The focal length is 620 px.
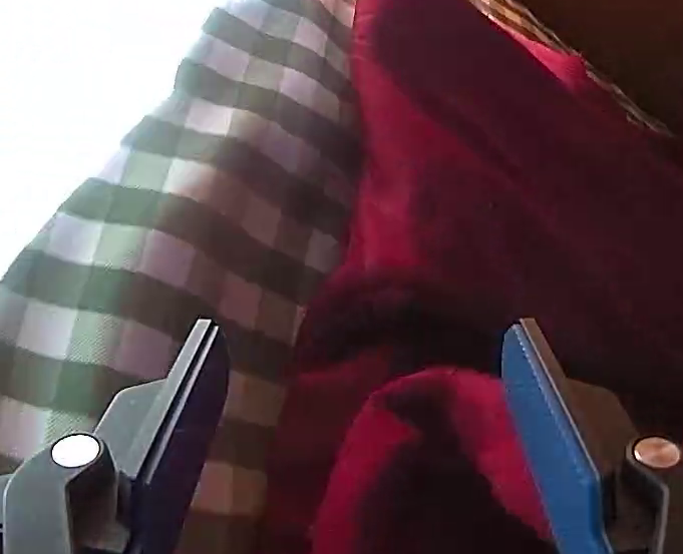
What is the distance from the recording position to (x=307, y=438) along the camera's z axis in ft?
0.628

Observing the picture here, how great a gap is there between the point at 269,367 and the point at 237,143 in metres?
0.085

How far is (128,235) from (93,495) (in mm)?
125

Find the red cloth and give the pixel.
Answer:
(523, 234)

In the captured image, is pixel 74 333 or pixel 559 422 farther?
pixel 74 333

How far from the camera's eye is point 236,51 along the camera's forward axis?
9.65 inches

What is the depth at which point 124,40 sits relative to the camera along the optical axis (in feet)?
0.701

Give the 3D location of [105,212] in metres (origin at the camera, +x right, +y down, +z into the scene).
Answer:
(-0.074, -0.018, 0.185)

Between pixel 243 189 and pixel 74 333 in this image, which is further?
pixel 243 189

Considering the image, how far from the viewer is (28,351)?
0.155 m

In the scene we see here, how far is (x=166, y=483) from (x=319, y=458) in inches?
4.32

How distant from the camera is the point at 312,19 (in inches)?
11.15

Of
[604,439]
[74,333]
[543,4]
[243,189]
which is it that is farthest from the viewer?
[543,4]

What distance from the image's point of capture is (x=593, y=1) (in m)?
0.516

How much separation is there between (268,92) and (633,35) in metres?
0.464

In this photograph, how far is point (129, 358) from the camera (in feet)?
0.562

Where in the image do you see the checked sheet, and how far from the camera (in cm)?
(182, 214), 20.0 cm

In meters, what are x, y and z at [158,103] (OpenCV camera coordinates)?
(-0.067, -0.061, 0.212)

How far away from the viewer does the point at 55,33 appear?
0.195 m
